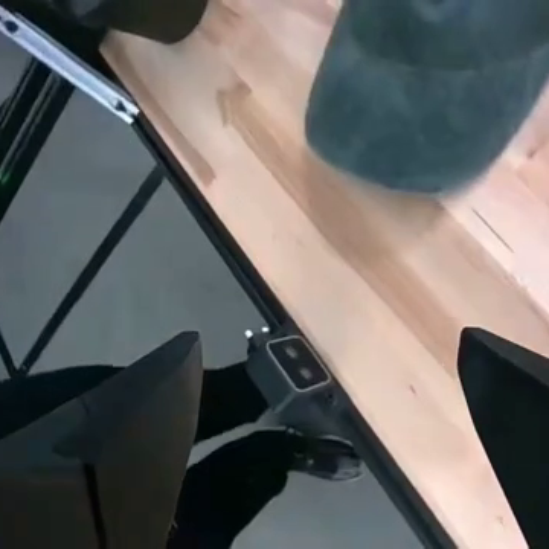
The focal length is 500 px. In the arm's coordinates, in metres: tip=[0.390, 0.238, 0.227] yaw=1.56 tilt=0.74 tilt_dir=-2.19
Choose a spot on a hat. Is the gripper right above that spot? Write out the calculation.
Hat: pixel (436, 67)
Where the gripper would land: (543, 314)
Error right in the image ≈ -0.047 m
Error up in the image ≈ 0.145 m
Image right, in the arm's axes = (cos(yaw), sin(yaw)) = (cos(1.56), sin(1.56)) = (0.011, 1.000)
Image up, in the arm's axes = (-sin(yaw), cos(yaw)) = (-1.000, 0.011)
Move = error right · image right + error up · image up = -0.047 · (0.011, 1.000) + 0.145 · (-1.000, 0.011) = (-0.146, -0.045) m
Target = tip + move = (0.390, 0.238) + (-0.146, -0.045) = (0.244, 0.193) m
Length of the move = √((-0.146)² + (-0.045)²) = 0.153 m
Lined up (within 0.02 m)? 0.153 ≥ 0.02, so no
